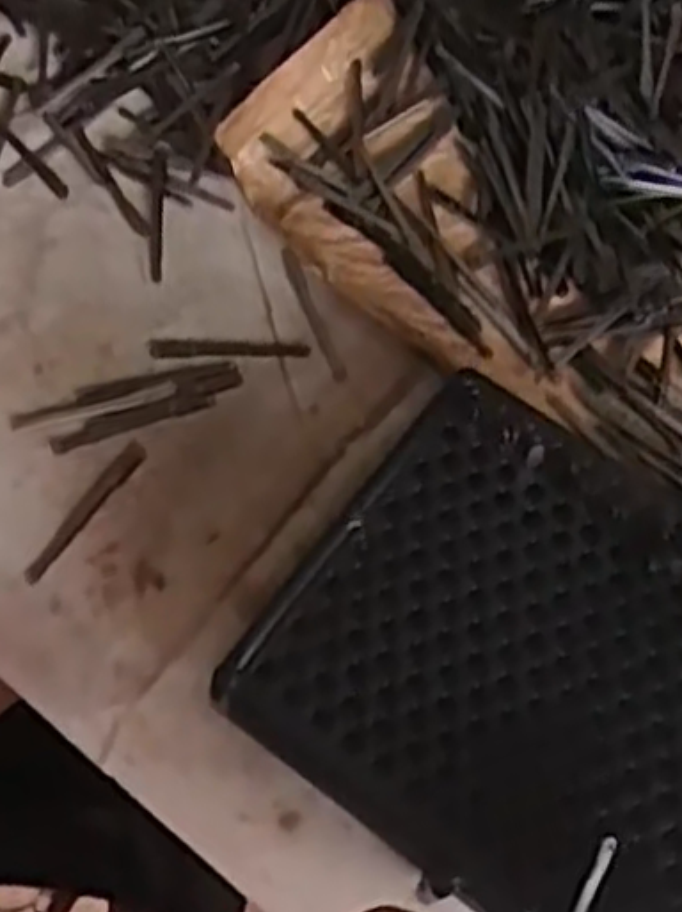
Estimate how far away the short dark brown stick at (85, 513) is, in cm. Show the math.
Edges: (141, 445), (24, 578)
True size ≈ 7.1 cm
Size in pixels = √((141 − 24)² + (578 − 445)²) = 177 px
Focal length ≈ 1160 px
Depth = focal length × true size / size in pixels = 1160 × 7.1 / 177 = 46.5 cm
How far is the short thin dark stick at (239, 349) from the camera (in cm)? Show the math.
Edges: (148, 348), (310, 348)
True size ≈ 7.0 cm
Size in pixels = 310 − 148 = 162 px
Depth = focal length × true size / size in pixels = 1160 × 7.0 / 162 = 50.1 cm
